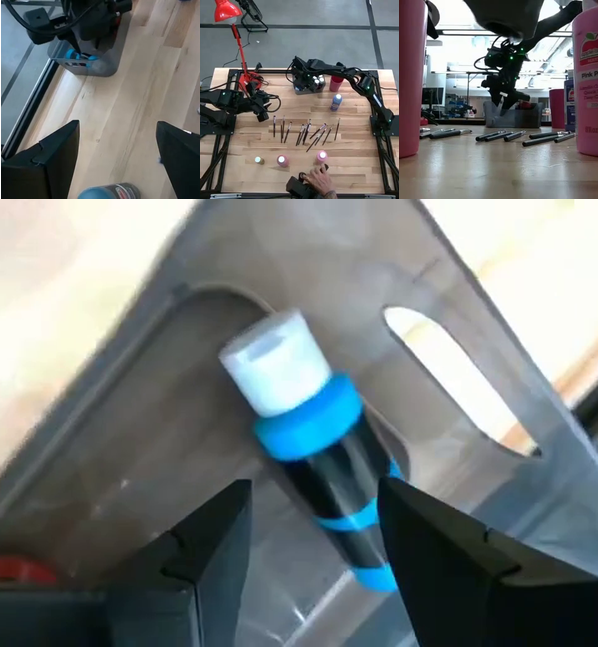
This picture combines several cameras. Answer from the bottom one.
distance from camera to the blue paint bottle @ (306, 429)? About 11.5 centimeters
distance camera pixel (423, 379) About 16.9 centimeters
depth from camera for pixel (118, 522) About 13.6 centimeters
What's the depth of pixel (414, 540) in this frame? About 8.4 centimeters
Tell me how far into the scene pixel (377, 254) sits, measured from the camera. About 14.8 centimeters
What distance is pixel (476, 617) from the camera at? About 6.3 centimeters
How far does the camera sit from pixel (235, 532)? About 8.0 centimeters
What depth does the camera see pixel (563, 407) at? About 20.4 centimeters
